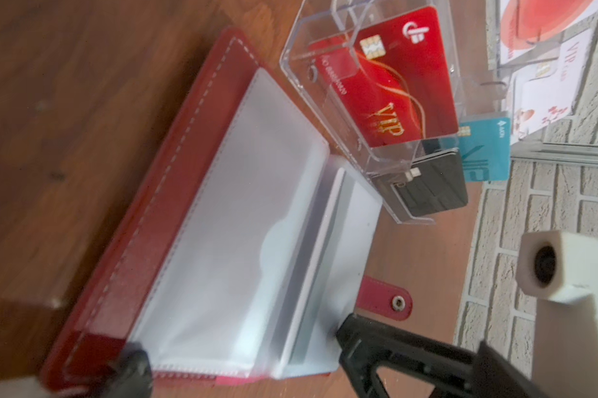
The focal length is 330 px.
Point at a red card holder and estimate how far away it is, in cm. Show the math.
Position in the image: (103, 316)
Endpoints: (132, 203), (180, 227)
Span in the image = √((180 - 132)² + (227 - 203)²) = 54 px
Physical span ≈ 1.4 cm
Depth = focal length × physical span / span in the image = 330 × 1.4 / 54 = 8.6 cm
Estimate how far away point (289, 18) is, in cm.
13.5
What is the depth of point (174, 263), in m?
0.09
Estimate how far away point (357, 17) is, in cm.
12.9
